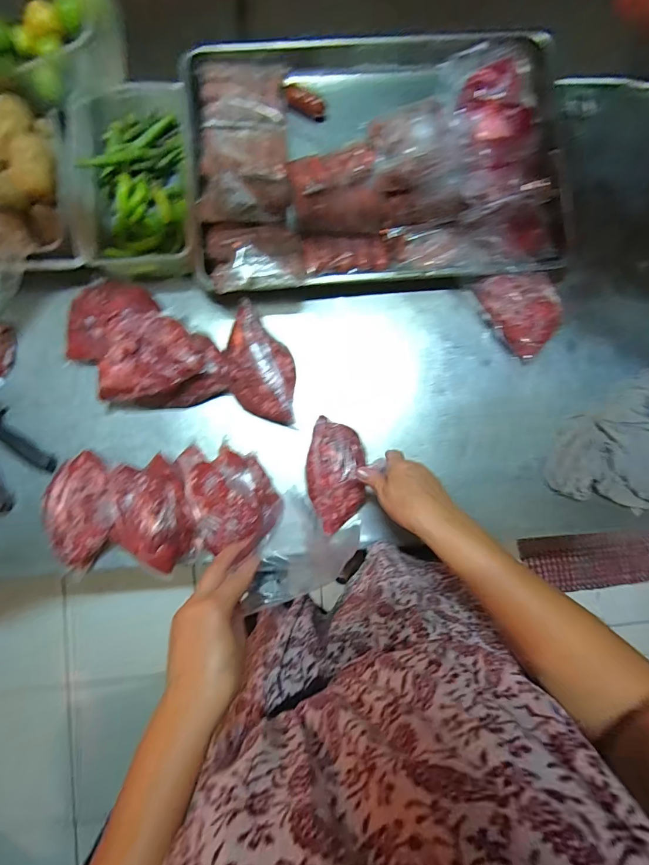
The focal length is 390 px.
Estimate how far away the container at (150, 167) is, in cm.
57.0
